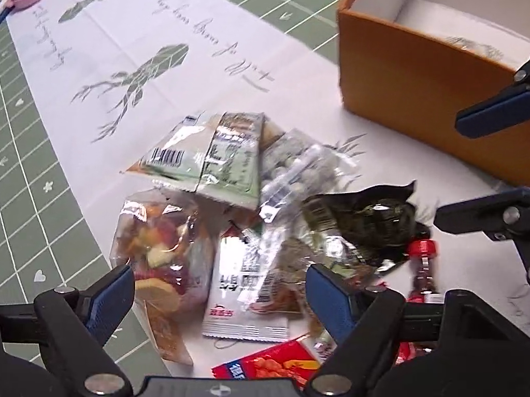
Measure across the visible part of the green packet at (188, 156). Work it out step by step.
True size ≈ 8.9 cm
Edges: (147, 153), (259, 162)
Size in pixels = √((259 − 147)² + (162 − 153)²) = 112 px
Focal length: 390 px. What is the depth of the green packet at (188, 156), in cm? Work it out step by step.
Depth = focal length × true size / size in pixels = 390 × 8.9 / 112 = 31.0 cm
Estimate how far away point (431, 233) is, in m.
0.273
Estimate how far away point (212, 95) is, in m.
0.406
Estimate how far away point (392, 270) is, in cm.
26.8
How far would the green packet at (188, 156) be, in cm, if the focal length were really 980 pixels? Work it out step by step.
Depth = focal length × true size / size in pixels = 980 × 8.9 / 112 = 77.9 cm
